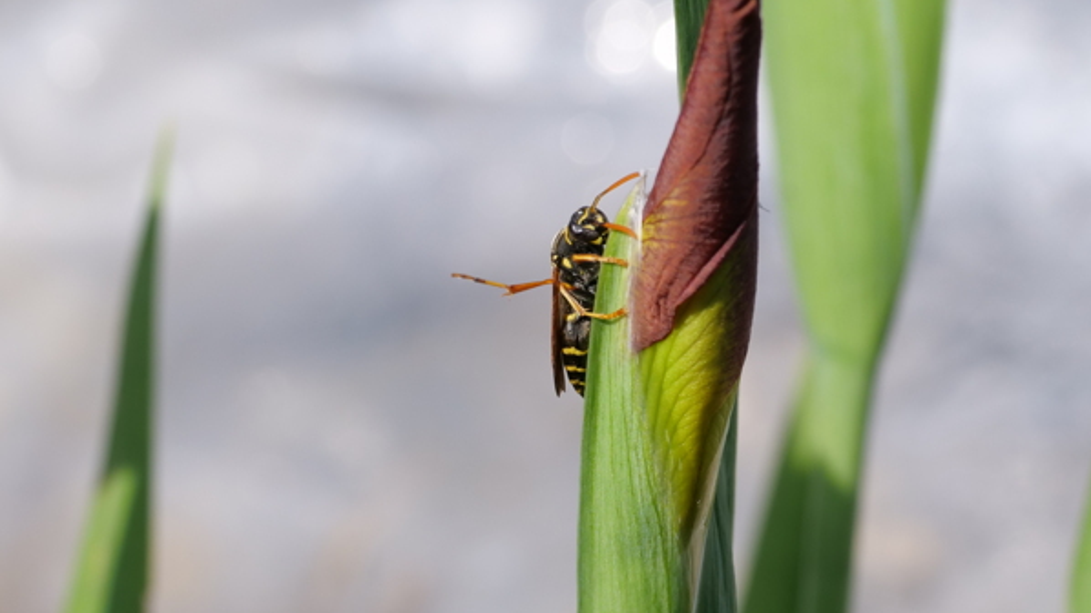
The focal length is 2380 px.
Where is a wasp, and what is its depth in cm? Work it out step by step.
Pixel: (575, 285)
Edge pixels: (557, 391), (624, 174)
Span in the image = √((624 − 557)² + (391 − 174)²) = 227 px
True span ≈ 2.0 cm
Distance from the camera = focal length × true span ÷ span in the image = 2380 × 2.0 ÷ 227 = 21.0 cm
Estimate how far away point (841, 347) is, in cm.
24.7
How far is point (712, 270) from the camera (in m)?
0.181
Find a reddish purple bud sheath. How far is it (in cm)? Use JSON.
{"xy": [708, 165], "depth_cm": 17.5}
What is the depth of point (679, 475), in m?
0.190
